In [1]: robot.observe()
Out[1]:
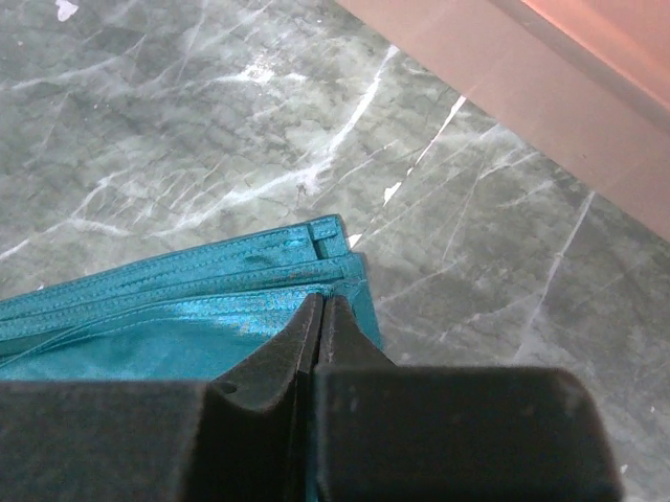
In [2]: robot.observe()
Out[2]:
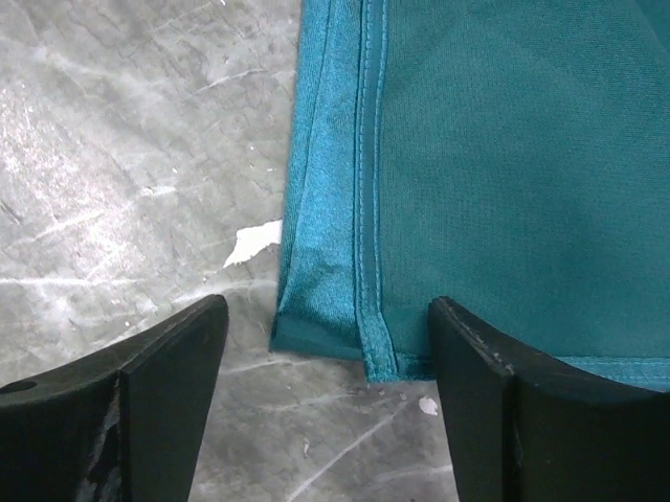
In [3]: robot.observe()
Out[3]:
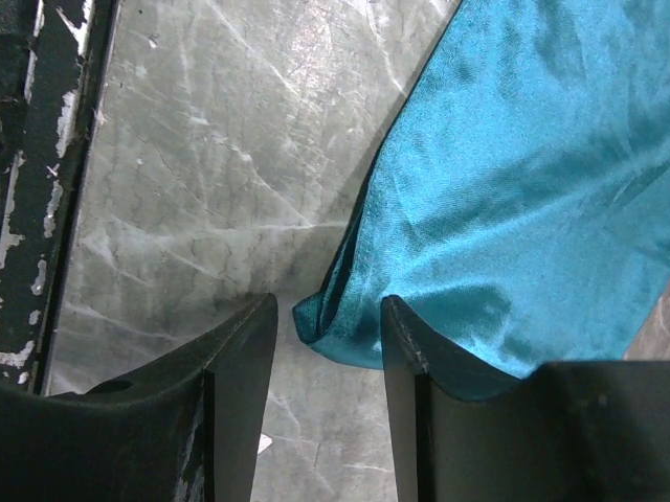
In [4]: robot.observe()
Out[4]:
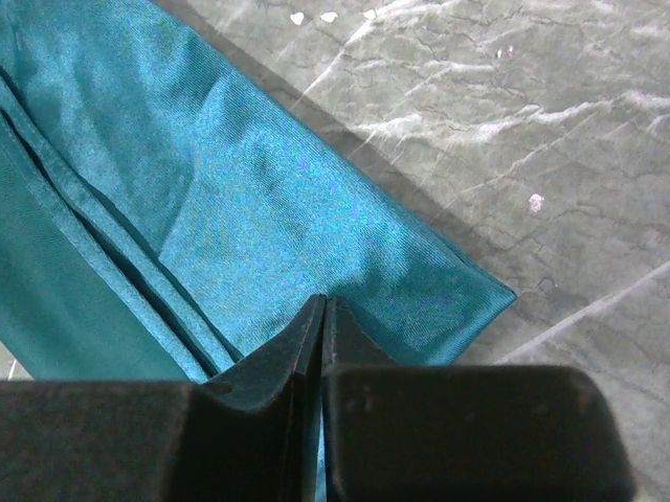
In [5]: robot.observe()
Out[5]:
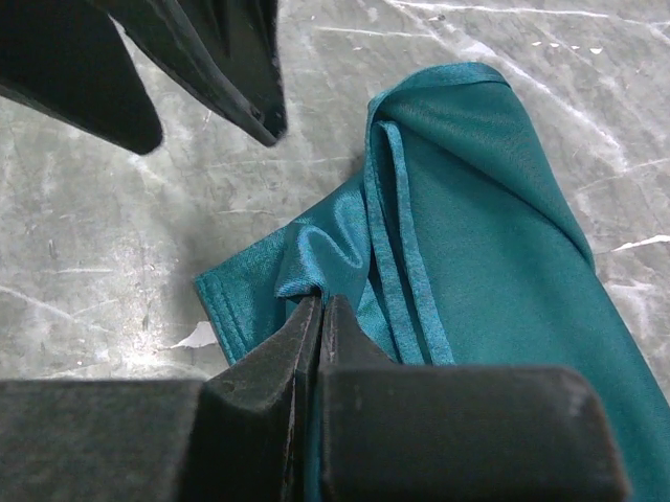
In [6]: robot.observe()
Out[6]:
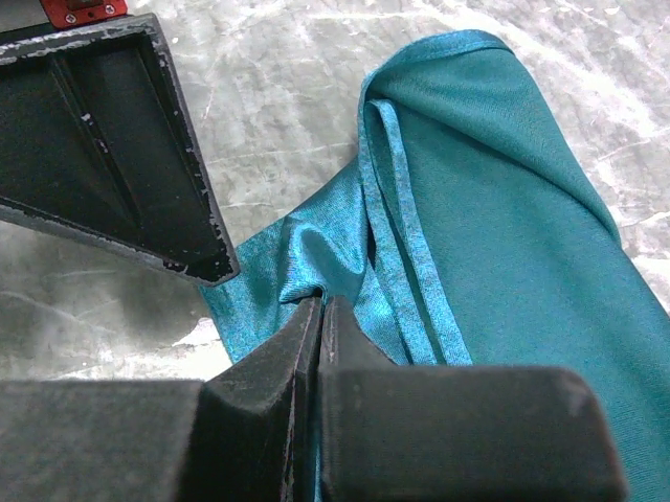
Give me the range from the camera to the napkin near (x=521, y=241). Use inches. Around 6.5 inches
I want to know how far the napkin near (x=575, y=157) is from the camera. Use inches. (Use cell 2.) Around 6.3 inches
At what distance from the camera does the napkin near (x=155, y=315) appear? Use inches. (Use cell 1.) Around 7.9 inches
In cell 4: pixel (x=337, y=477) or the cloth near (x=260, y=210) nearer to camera Pixel (x=337, y=477)
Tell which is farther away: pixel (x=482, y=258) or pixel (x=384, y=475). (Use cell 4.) Pixel (x=482, y=258)
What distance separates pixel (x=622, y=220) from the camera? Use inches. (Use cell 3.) Around 9.8 inches
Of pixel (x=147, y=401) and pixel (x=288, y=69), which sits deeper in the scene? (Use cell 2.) Pixel (x=288, y=69)
